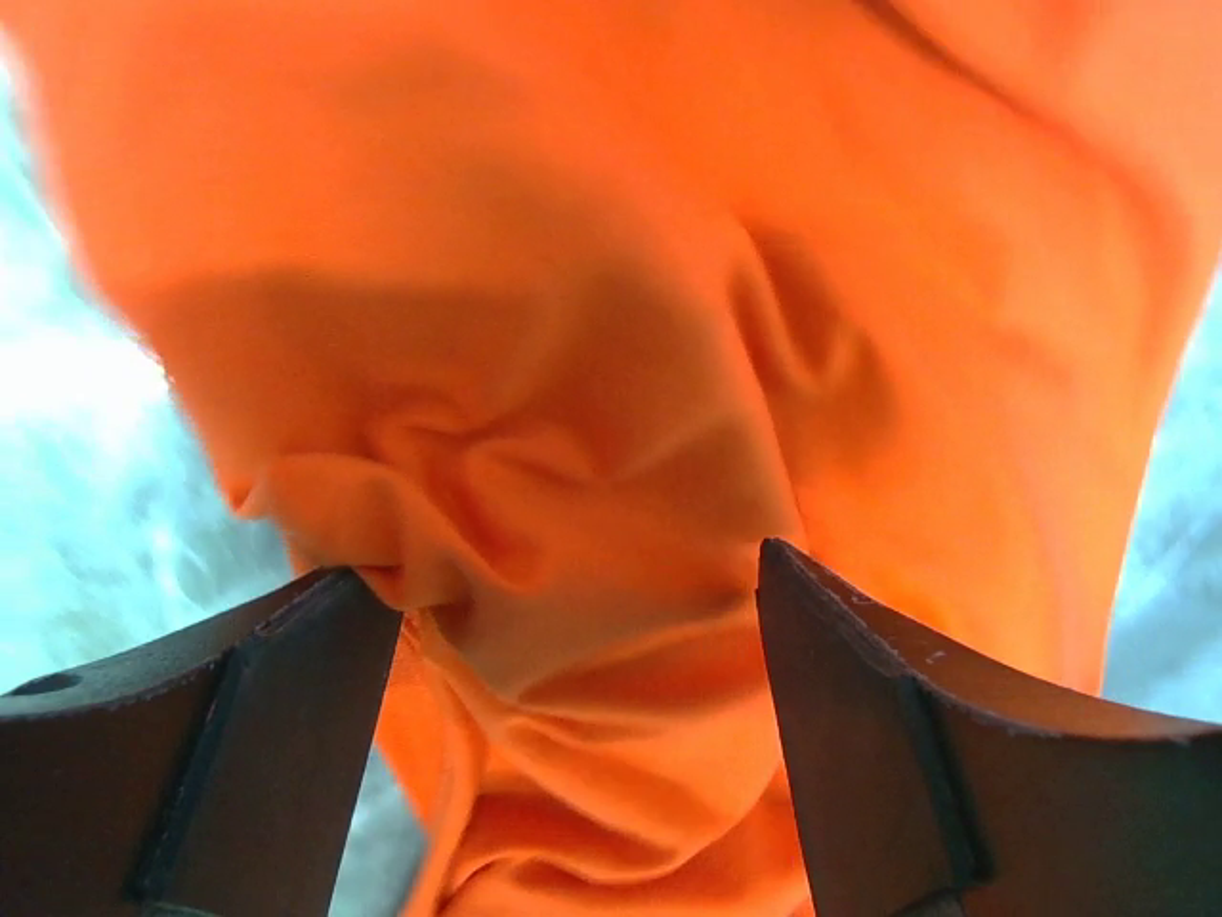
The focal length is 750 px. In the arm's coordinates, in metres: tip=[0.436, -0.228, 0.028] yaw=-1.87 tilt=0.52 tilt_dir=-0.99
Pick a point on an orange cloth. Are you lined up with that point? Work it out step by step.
Orange cloth: at (548, 304)
Going straight down, the gripper lands at: (578, 552)
Offset right in the image ≈ -0.004 m
Offset up in the image ≈ 0.050 m
Image right, in the arm's axes = (cos(yaw), sin(yaw)) = (cos(-1.87), sin(-1.87)) = (-0.295, -0.956)
Image up, in the arm's axes = (-sin(yaw), cos(yaw)) = (0.956, -0.295)
Move = offset right × image right + offset up × image up = -0.004 × (-0.295, -0.956) + 0.050 × (0.956, -0.295) = (0.049, -0.011) m
Goal = tip + move = (0.436, -0.228) + (0.049, -0.011) = (0.485, -0.239) m
Distance to move = √(0.049² + (-0.011)²) = 0.050 m
Lined up (within 0.02 m)? 0.050 ≥ 0.02, so no
